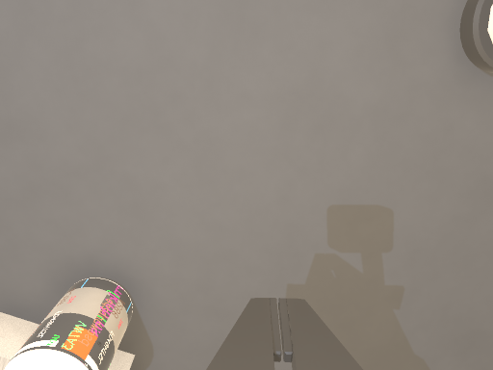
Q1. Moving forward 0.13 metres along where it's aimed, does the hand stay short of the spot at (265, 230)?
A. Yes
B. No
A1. A

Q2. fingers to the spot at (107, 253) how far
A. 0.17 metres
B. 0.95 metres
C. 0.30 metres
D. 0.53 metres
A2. C

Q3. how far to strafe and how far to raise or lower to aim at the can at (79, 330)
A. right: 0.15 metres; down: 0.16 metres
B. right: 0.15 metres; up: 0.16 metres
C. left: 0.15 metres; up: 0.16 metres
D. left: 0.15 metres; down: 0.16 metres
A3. D

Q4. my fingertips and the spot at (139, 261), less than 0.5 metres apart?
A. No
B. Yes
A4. B

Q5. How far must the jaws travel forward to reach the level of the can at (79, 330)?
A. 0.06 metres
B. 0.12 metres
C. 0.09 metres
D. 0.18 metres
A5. B

